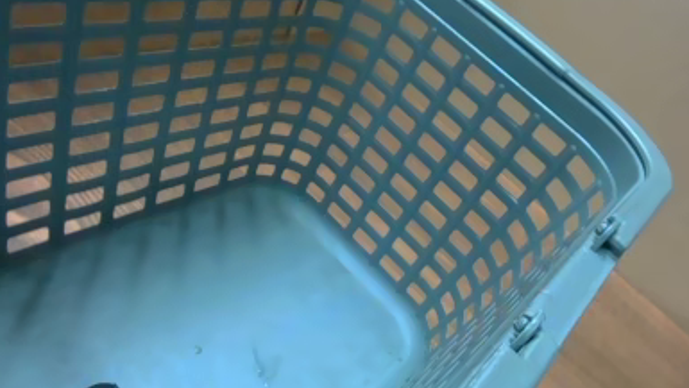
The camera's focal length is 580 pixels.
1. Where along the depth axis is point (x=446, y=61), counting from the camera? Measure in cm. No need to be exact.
about 43 centimeters
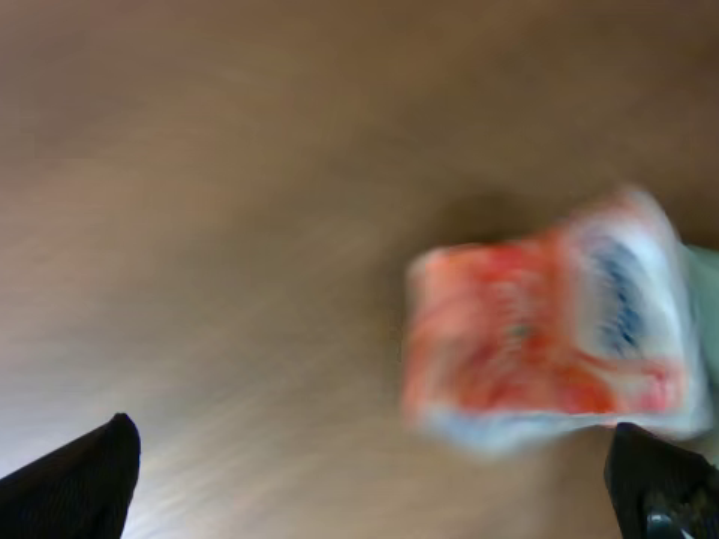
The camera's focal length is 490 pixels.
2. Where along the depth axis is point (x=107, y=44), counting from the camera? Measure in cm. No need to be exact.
about 21 centimeters
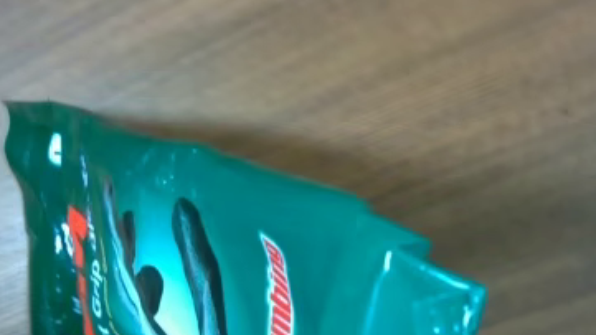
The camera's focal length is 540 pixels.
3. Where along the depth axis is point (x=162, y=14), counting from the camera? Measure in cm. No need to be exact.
about 31 centimeters
